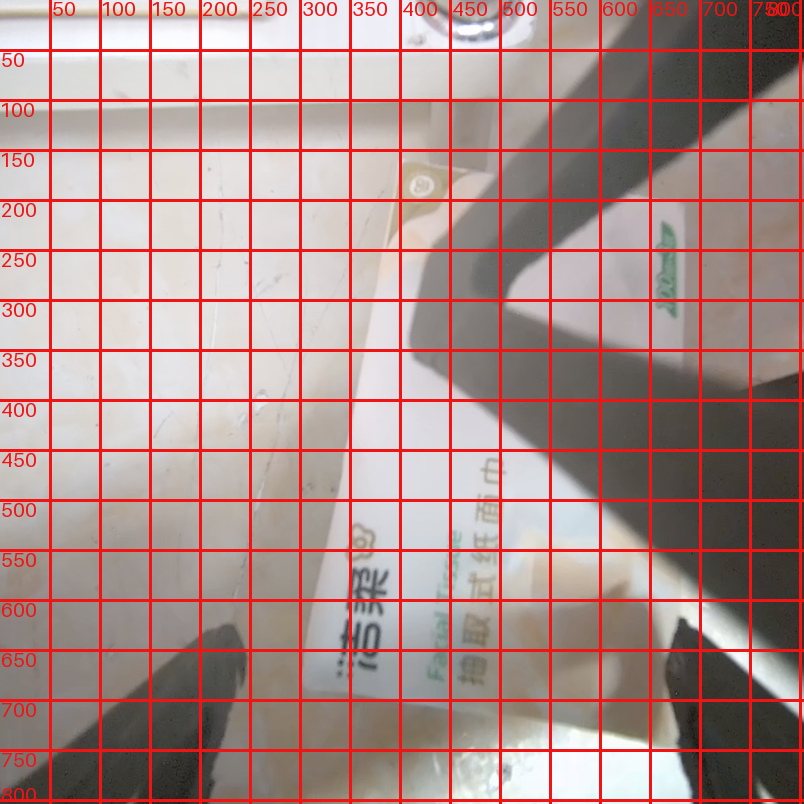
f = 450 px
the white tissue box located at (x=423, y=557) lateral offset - left by 5 millimetres
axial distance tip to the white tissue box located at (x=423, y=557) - 14 millimetres
